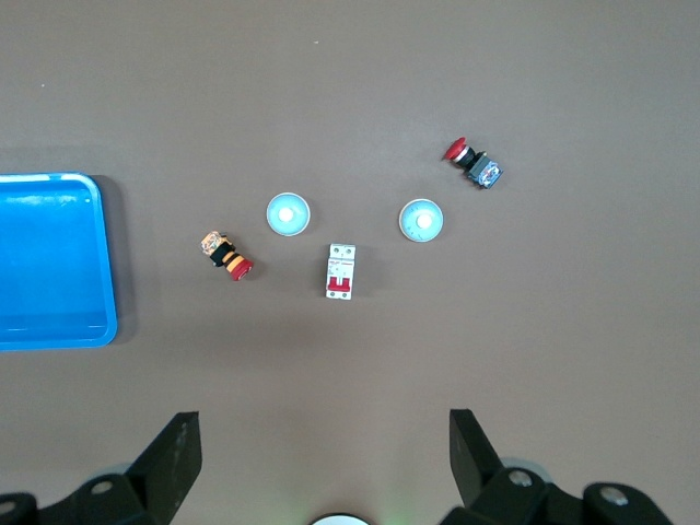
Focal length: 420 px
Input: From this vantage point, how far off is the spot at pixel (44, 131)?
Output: 62.3 centimetres
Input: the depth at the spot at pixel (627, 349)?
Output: 66.4 centimetres
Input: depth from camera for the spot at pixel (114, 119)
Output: 62.0 centimetres
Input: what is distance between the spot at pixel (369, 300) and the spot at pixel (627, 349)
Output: 41.7 centimetres
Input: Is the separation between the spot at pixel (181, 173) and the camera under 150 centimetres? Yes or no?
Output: Yes
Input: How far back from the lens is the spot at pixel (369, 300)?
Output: 65.8 centimetres
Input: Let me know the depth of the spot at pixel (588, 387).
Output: 67.6 centimetres
